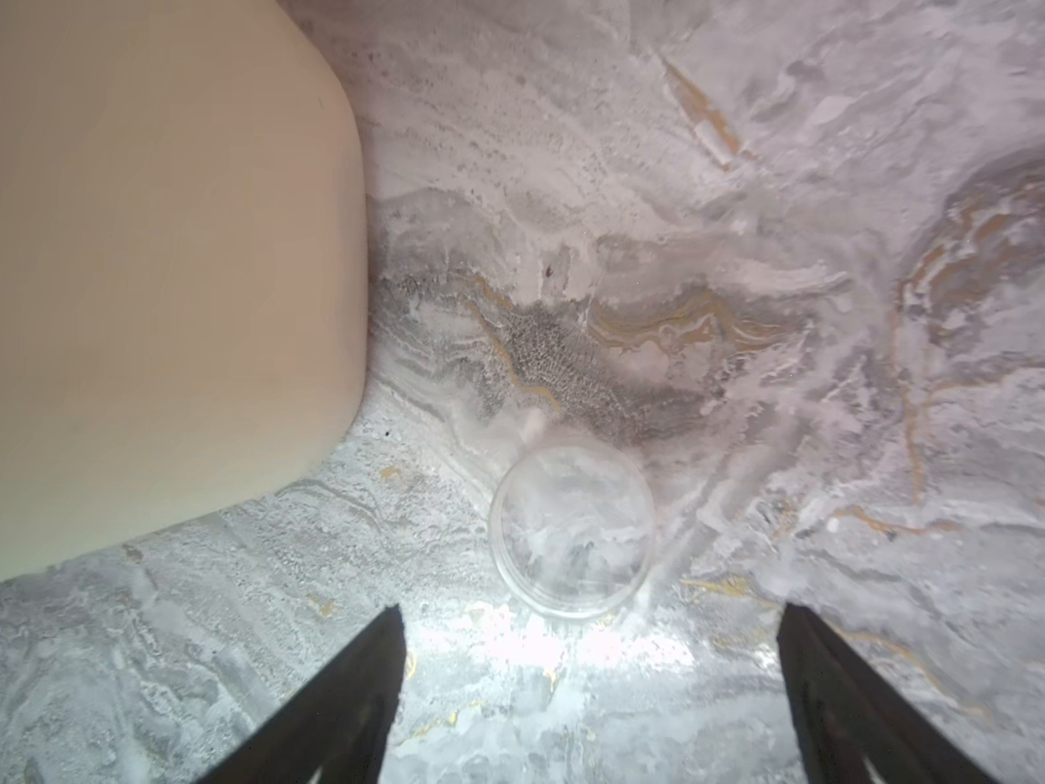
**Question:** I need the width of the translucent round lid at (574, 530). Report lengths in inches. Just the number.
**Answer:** 2.7

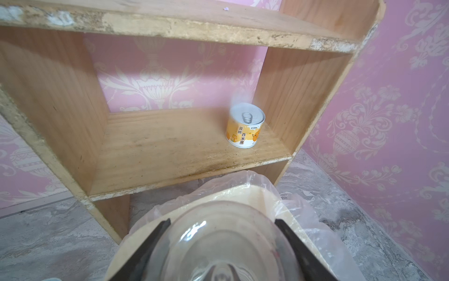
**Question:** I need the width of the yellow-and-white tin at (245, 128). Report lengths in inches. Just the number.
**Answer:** 2.7

